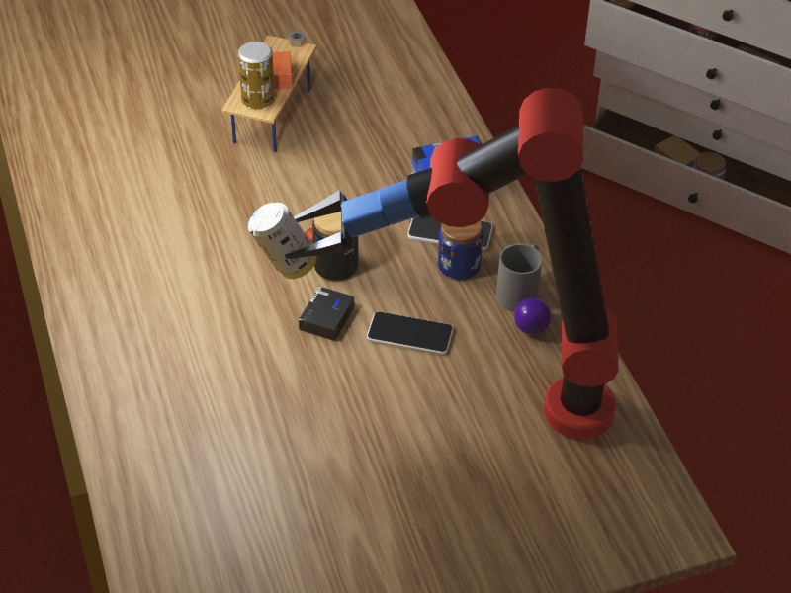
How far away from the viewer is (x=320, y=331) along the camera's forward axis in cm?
269.3

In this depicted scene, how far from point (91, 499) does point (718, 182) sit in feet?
7.439

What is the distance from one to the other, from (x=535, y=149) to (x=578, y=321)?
0.374m

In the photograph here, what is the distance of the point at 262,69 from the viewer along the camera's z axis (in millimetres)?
2905

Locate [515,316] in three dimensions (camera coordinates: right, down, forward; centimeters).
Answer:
(21.3, 3.6, 269.0)

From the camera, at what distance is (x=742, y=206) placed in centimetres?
414.5

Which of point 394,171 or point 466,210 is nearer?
point 466,210

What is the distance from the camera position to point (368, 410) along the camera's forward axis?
2589 mm

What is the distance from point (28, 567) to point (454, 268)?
1322mm

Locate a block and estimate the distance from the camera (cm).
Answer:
[282,70], 300.7 cm

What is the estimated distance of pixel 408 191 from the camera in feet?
7.408

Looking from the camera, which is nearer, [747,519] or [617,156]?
[747,519]

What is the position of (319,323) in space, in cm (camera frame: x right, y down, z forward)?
(-13.4, 4.8, 268.7)

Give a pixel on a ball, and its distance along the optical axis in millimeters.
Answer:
[532, 316], 2668 millimeters

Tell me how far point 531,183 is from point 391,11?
109.5cm

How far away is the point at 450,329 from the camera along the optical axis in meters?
2.710

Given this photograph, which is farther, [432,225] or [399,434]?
[432,225]

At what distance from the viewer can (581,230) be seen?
2.248 meters

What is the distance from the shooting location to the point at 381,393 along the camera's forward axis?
261.5cm
